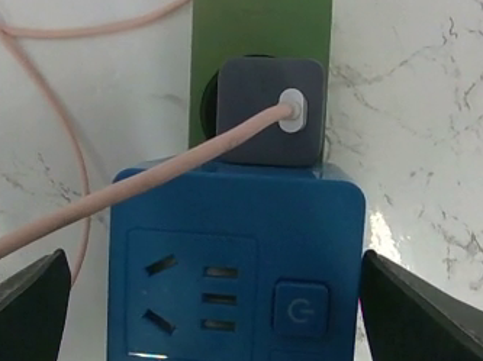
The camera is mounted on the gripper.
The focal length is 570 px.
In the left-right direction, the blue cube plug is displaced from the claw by 0.6 centimetres to the right.
